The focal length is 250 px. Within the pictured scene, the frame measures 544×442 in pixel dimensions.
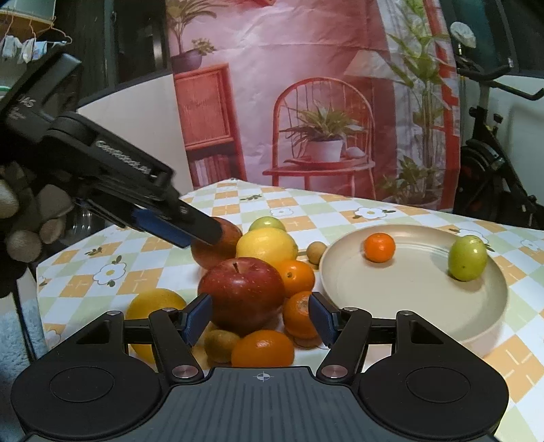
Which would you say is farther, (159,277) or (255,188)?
(255,188)

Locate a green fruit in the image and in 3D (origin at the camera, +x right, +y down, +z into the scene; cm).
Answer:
(467, 257), at (20.0, 1.9, 18.5)

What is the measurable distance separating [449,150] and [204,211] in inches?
44.68

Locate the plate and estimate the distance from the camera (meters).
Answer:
(408, 289), 0.215 meters

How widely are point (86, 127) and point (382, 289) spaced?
0.874 feet

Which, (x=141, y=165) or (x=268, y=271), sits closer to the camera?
(x=141, y=165)

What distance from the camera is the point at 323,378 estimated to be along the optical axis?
0.056 meters

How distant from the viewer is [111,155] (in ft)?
0.371

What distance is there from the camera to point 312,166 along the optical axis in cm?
94.4

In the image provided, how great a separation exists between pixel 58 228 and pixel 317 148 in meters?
0.919

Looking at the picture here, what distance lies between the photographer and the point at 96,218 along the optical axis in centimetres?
113.1

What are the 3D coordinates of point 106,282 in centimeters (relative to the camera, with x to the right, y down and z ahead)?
(-21.1, 6.1, 29.9)

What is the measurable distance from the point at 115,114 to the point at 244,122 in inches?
30.49

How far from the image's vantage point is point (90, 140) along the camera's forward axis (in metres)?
0.106

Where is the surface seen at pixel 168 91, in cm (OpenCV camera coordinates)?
(-45.2, -72.1, 104.3)

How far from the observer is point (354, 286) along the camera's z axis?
0.233 meters

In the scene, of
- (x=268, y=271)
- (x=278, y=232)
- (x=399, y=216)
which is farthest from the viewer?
(x=399, y=216)

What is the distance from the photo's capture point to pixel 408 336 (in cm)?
6.8

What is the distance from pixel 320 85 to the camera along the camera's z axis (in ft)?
2.643
